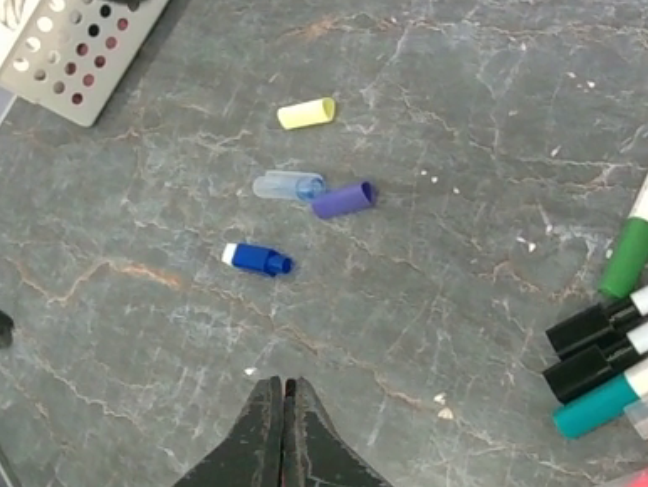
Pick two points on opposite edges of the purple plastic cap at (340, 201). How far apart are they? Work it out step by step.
Actual size ≈ 3.3 cm
Edges: (312, 209), (375, 192)
Apparent size = √((375 - 312)² + (209 - 192)²) = 65 px
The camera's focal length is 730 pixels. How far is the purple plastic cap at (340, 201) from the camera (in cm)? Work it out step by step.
Depth = focal length · actual size / apparent size = 730 · 3.3 / 65 = 37.1 cm
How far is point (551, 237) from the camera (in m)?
0.300
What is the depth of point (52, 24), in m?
0.460
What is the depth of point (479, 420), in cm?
29.7
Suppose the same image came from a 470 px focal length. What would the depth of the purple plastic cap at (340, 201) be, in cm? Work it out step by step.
Depth = focal length · actual size / apparent size = 470 · 3.3 / 65 = 23.9 cm
